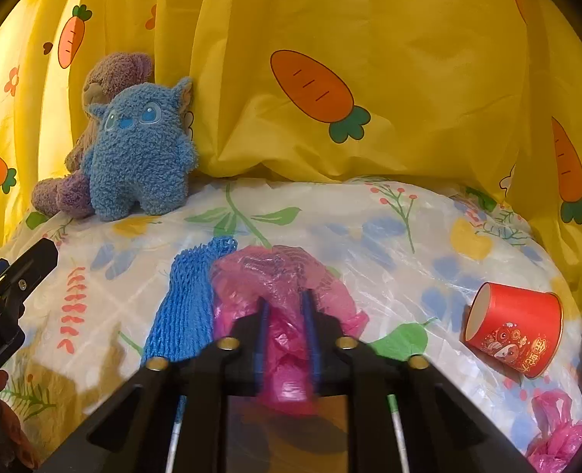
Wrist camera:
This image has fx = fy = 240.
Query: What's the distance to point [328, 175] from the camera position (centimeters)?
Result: 34.4 centimeters.
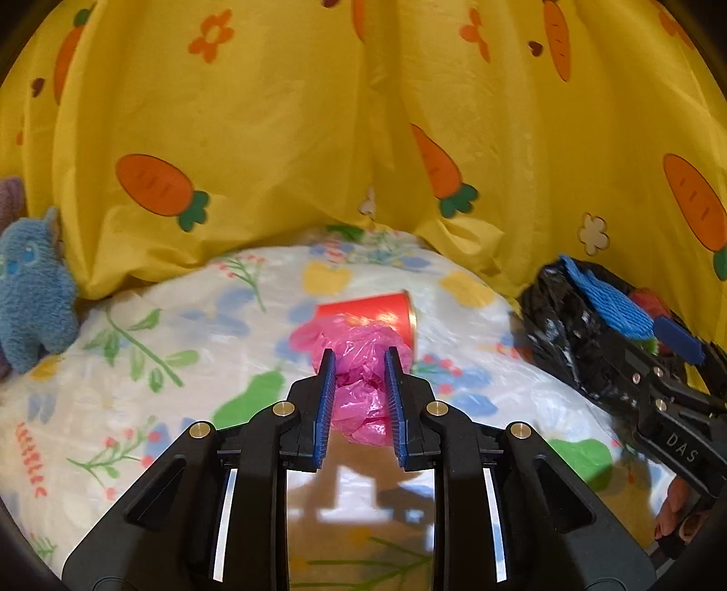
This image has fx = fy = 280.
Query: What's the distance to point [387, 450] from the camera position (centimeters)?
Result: 17.7 centimeters.
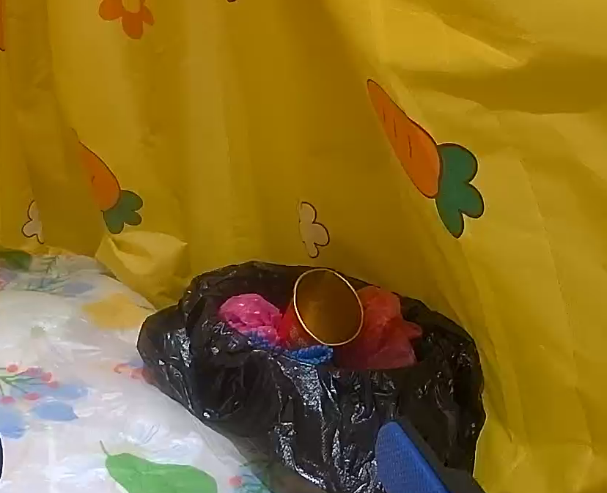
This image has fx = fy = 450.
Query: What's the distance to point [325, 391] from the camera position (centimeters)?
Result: 30.3 centimeters.
